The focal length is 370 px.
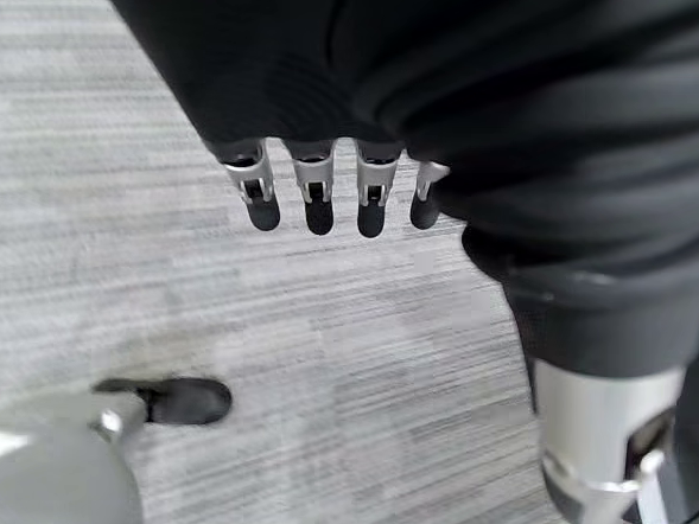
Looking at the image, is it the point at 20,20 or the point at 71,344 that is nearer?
the point at 71,344

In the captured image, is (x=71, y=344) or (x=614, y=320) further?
(x=71, y=344)

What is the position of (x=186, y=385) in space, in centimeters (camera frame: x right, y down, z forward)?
(-23.8, 18.3, 54.5)

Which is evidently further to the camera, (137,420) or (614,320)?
(137,420)

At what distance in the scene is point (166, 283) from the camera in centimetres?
58.0

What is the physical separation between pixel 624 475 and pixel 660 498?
27.57 inches

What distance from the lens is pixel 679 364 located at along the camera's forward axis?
7.2cm

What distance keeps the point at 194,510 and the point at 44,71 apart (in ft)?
2.319

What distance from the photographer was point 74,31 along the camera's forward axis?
620 mm

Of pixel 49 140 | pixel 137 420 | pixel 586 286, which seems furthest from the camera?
pixel 49 140

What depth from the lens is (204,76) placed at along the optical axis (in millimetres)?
74

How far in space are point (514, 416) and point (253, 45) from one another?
0.759 metres

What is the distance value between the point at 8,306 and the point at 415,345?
0.613 meters

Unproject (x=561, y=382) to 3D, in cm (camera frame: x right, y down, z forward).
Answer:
(4.6, 2.6, 7.8)

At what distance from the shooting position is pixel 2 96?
58.1 cm

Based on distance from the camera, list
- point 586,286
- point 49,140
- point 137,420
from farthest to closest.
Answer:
point 49,140 > point 137,420 > point 586,286

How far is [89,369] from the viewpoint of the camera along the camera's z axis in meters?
0.540

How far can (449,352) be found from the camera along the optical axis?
2.168 ft

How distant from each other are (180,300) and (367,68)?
589mm

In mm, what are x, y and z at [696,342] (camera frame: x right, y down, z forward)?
(69, 16, 70)

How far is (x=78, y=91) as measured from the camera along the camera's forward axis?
60.5 cm

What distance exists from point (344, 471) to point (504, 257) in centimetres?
62.1

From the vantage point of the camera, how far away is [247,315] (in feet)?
1.956
